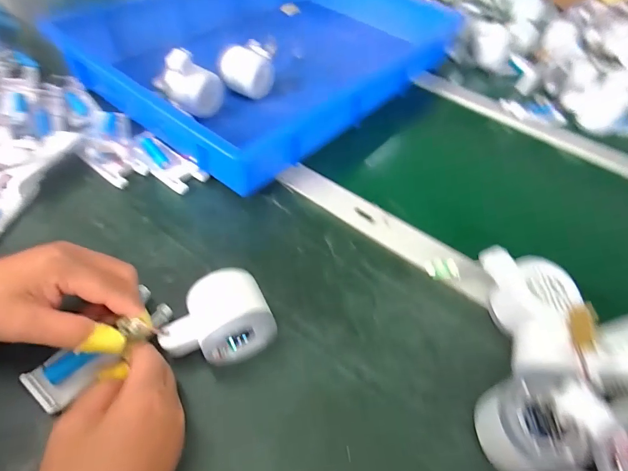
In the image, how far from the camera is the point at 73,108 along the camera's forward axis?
47.8 cm

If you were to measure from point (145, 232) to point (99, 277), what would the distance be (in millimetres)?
116

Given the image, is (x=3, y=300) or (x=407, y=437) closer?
(x=3, y=300)

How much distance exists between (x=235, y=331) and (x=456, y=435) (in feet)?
0.632

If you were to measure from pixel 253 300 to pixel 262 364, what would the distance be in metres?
0.053

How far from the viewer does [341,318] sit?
348 millimetres

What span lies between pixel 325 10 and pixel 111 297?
2.297 ft

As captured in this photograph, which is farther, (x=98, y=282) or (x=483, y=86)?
(x=483, y=86)

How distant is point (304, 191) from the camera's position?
445 millimetres

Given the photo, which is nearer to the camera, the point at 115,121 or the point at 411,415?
the point at 411,415

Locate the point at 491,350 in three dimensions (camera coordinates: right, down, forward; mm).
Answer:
(160, 104, 342)

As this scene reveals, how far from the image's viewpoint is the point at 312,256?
38.9 cm

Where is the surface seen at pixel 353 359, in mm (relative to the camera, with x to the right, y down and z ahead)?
(34, 107, 327)

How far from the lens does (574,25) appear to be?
2.479 feet

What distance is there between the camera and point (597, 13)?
0.800 meters

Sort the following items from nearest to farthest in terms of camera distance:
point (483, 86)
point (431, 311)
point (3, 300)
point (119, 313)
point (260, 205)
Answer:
point (3, 300), point (119, 313), point (431, 311), point (260, 205), point (483, 86)

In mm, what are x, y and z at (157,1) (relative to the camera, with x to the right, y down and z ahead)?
(-242, -361, 584)

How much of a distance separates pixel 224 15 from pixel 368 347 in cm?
58.2

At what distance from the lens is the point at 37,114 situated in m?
0.432

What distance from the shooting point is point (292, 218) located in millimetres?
415

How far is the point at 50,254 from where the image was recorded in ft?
0.870

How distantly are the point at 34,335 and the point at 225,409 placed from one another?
14.1 centimetres

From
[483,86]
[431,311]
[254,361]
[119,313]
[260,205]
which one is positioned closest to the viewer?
[119,313]
